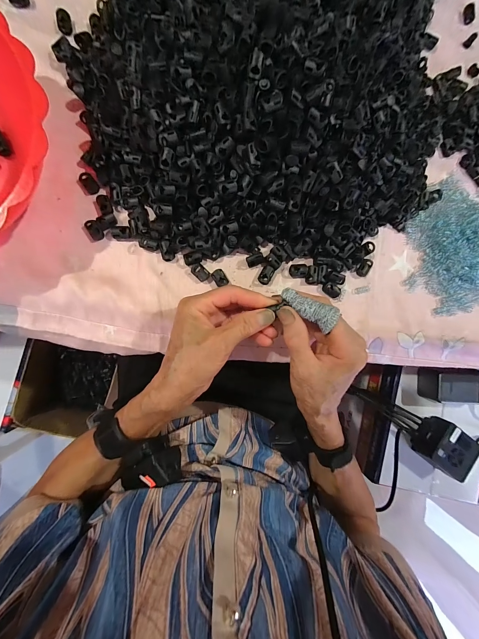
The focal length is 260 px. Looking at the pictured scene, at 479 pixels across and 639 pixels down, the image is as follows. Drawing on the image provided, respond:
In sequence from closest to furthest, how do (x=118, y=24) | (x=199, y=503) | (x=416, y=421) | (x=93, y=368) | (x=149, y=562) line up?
(x=149, y=562) < (x=199, y=503) < (x=118, y=24) < (x=416, y=421) < (x=93, y=368)

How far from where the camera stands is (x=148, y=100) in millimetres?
243

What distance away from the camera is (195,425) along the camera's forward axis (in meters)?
0.314

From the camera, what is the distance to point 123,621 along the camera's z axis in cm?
15.1

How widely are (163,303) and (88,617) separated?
0.765ft

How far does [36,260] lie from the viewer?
0.267 m

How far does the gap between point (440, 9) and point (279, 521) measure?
65.4cm

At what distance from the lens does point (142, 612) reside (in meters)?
0.159

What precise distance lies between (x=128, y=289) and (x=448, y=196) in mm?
400

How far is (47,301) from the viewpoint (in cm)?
27.1

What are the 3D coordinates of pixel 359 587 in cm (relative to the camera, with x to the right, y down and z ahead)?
(10.4, 23.2, 22.1)

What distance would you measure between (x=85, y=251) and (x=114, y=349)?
0.364 feet

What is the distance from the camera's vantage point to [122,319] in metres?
0.277

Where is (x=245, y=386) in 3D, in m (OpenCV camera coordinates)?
(0.011, 0.115, 0.438)

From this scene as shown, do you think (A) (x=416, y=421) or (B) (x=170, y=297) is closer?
(B) (x=170, y=297)

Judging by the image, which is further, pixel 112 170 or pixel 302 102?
pixel 112 170

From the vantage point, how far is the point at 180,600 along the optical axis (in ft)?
0.527

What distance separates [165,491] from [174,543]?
0.048 metres

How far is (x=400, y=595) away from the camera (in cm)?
23.3

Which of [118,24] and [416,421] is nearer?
[118,24]

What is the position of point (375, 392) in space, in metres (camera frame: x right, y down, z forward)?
(0.278, 0.148, 0.521)

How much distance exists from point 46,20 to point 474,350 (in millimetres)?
637

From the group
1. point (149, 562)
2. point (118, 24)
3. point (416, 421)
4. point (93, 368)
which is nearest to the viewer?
point (149, 562)
